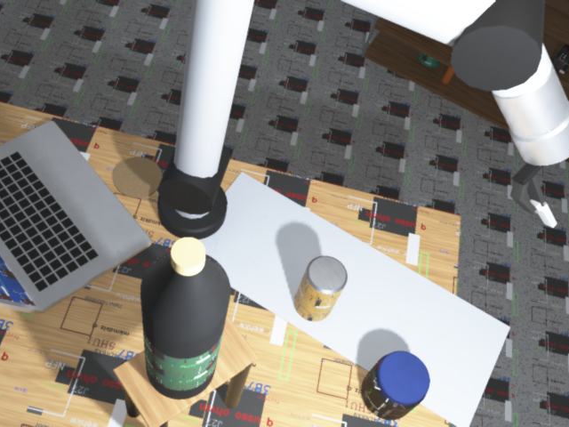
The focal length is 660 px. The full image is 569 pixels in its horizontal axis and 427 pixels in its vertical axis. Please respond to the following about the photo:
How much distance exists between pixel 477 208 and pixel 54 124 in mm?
1443

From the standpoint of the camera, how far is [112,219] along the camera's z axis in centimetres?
114.9

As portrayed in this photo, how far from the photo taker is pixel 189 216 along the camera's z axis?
1.139 meters

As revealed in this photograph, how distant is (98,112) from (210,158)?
1.286 meters

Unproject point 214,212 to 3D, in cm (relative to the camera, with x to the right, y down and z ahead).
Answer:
(-12.2, -0.2, 115.8)

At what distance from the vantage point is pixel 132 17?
7.882 feet

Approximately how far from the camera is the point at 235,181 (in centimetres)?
124.0

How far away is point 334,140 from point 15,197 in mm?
1301

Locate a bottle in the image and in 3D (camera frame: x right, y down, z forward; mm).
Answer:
(183, 318), at (-94, 98, 613)

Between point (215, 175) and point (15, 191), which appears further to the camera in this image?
point (15, 191)

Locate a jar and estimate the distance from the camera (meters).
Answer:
(396, 385), 0.984 meters

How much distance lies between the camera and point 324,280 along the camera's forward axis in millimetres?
1025

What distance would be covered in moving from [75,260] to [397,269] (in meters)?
0.563

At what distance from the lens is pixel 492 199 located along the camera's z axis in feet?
7.294

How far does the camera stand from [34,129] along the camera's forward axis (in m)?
1.219

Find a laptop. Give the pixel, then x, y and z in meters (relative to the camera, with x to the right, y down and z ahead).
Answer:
[16,221], at (-0.458, 0.013, 1.118)

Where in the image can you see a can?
(320, 288)

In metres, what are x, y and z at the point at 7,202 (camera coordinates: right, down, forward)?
(-0.479, -0.019, 1.133)

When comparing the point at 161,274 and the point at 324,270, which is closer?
the point at 161,274

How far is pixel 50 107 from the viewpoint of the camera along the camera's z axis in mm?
2141

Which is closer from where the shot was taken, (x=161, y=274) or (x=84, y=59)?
(x=161, y=274)
